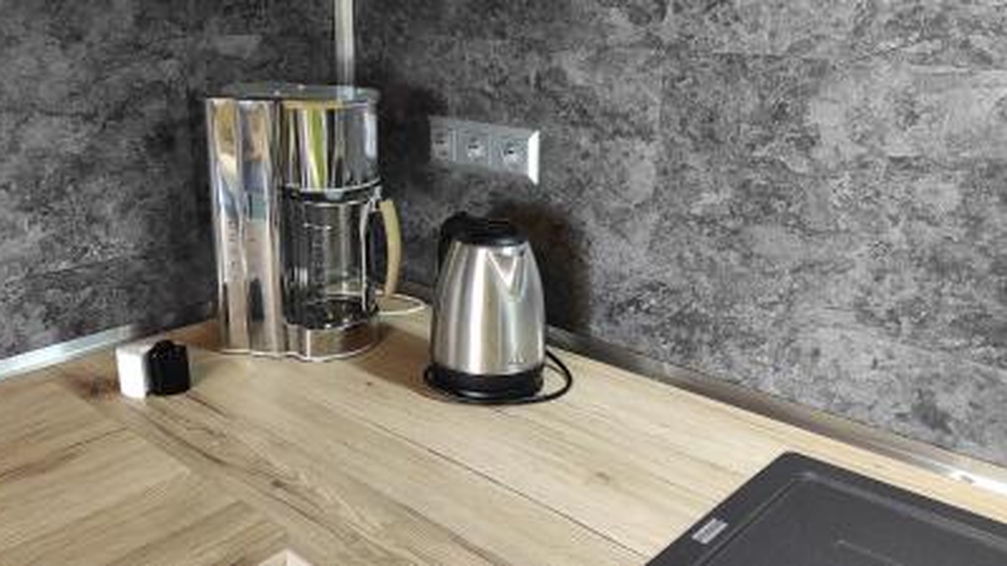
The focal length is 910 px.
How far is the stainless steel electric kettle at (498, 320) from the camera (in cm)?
111.8
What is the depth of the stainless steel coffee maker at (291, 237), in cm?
123.4
